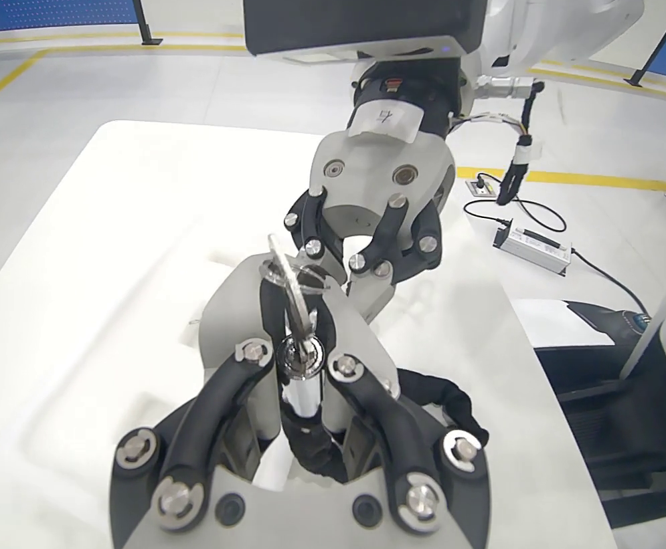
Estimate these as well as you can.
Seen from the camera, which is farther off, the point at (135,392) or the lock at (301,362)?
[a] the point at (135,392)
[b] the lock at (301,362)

[a] the point at (135,392)

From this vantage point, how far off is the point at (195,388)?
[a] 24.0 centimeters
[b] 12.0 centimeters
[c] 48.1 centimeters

[a] 24.0 centimeters

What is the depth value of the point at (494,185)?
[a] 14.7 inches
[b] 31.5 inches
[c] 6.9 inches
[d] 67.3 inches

[d] 67.3 inches

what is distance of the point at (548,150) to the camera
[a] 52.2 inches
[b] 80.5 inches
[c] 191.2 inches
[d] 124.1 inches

[b] 80.5 inches

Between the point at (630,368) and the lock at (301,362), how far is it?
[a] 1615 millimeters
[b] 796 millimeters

[b] 796 millimeters

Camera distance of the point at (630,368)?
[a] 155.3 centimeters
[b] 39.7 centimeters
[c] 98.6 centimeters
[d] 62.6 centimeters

[d] 62.6 centimeters

